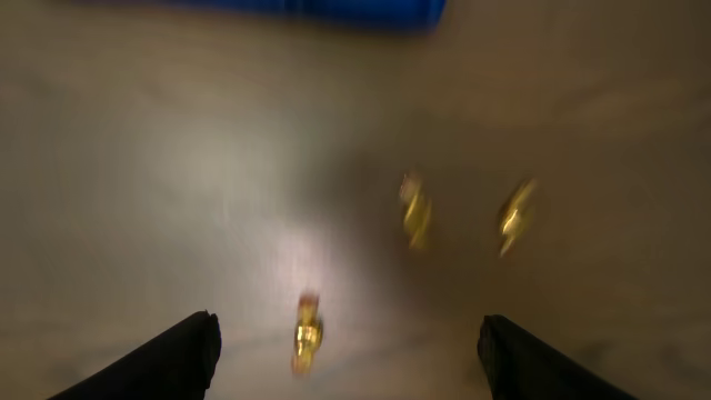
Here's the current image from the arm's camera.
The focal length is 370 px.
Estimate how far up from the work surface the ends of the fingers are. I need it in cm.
18.6 cm.
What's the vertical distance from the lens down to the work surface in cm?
28.3 cm.
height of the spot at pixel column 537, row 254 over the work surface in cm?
0.0 cm.
